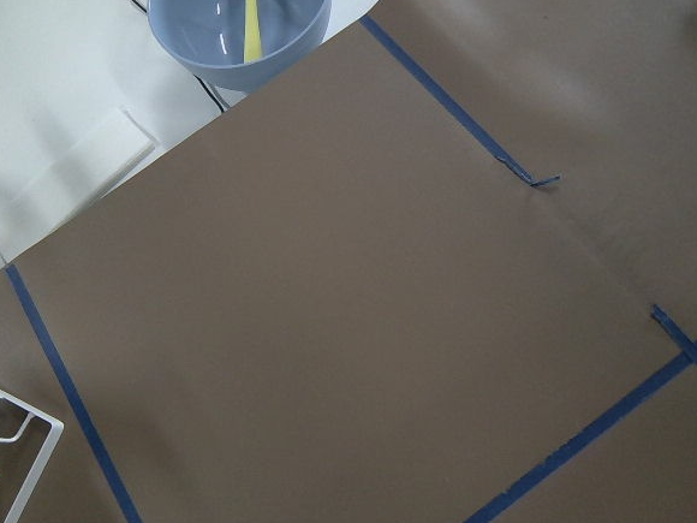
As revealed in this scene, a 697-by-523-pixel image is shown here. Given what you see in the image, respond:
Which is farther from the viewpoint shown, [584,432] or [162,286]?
[162,286]

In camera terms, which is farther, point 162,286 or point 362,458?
point 162,286

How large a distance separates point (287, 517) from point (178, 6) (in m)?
0.51

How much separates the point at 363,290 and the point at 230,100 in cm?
30.7

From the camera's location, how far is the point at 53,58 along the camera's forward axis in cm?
68.5

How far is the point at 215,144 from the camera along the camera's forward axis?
1.648ft

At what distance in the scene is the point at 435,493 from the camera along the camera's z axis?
0.39 metres

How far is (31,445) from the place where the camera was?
0.44 metres

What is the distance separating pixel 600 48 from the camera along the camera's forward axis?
0.48 meters

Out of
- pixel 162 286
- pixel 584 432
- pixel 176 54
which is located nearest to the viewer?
pixel 584 432

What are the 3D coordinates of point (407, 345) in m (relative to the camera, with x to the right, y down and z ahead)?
(0.045, 0.064, 0.422)

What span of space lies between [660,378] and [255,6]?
0.53 meters

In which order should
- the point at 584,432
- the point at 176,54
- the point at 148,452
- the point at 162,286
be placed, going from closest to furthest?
the point at 584,432 → the point at 148,452 → the point at 162,286 → the point at 176,54

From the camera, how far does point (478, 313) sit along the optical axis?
16.64 inches

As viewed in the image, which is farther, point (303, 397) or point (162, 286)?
point (162, 286)

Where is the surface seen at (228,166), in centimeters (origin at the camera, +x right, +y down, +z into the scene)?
(-10.6, -8.4, 49.4)

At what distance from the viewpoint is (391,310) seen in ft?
1.42

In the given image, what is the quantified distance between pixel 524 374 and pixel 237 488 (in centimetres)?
22.5

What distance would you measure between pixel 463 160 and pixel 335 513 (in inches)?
11.43

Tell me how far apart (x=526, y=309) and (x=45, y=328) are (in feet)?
1.29

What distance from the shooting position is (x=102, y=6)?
2.295 feet

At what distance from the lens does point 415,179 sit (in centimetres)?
46.5

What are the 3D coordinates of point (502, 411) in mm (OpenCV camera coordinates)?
(110, 107, 398)
